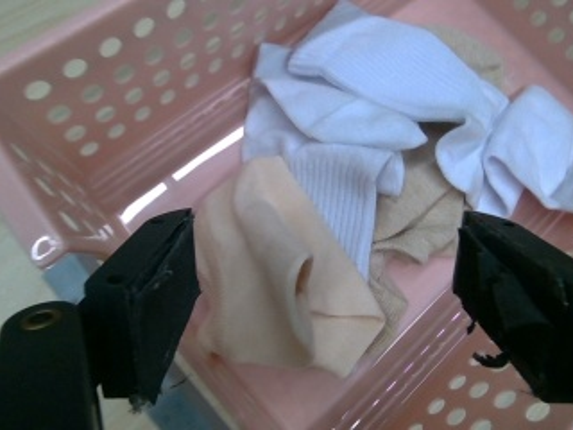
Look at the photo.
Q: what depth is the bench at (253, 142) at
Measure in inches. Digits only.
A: bench not found
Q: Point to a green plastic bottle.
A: not in the image
